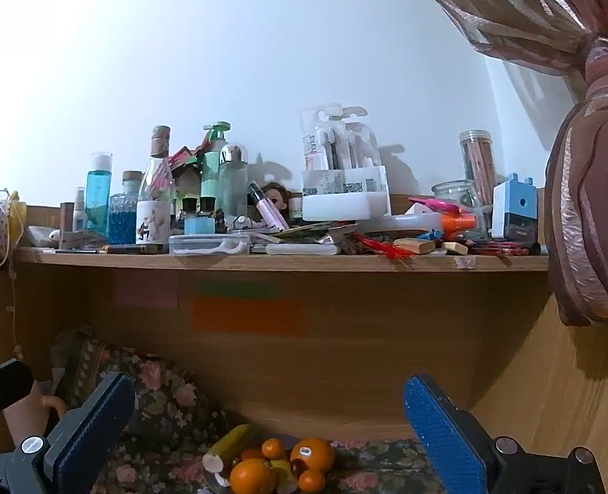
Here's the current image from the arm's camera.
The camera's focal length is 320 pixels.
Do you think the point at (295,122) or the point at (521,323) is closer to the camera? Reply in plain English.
The point at (295,122) and the point at (521,323) differ in depth, and the closer of them is the point at (521,323).
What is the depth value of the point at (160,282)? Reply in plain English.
As far as I can tell, the point at (160,282) is 56.0 cm from the camera.
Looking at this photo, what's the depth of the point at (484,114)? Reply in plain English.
Seen from the camera, the point at (484,114) lies at a depth of 49.8 cm.
